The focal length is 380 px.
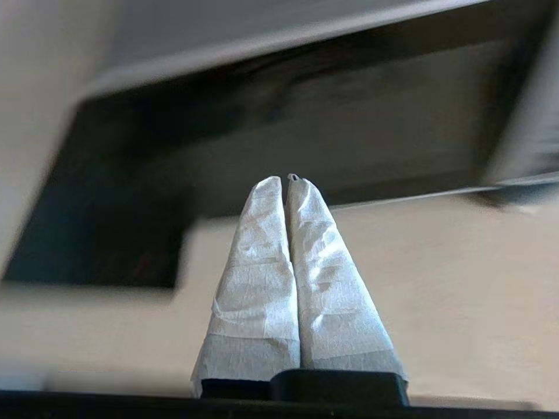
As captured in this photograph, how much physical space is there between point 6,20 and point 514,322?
0.92m

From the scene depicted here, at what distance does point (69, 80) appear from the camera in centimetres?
74.3

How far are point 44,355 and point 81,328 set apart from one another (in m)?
0.06

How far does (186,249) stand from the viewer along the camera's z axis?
1.685 ft

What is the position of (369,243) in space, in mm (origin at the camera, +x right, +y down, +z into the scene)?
(114, 44, 491)

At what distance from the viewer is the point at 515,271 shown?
446 millimetres

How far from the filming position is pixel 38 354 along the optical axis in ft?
1.55

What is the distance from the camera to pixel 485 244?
1.528ft

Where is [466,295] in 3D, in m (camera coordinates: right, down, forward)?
(0.211, 0.099, 0.443)

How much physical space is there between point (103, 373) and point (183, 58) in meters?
0.39

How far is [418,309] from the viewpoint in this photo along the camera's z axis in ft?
1.46

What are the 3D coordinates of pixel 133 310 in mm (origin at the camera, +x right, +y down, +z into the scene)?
(-196, 136, 483)

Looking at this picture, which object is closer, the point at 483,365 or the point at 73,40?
the point at 483,365

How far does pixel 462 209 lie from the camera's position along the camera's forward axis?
0.49 m

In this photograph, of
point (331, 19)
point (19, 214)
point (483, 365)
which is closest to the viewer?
point (331, 19)

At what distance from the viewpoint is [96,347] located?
1.526 ft

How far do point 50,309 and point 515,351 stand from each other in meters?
0.58

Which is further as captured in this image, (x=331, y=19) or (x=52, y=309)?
(x=52, y=309)

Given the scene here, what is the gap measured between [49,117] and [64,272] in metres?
0.36

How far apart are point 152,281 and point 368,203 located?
0.31 metres

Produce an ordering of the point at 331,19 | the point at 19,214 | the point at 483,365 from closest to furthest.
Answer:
the point at 331,19 < the point at 483,365 < the point at 19,214

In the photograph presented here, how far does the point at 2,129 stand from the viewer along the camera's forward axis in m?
0.73

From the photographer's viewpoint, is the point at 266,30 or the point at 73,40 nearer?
the point at 266,30
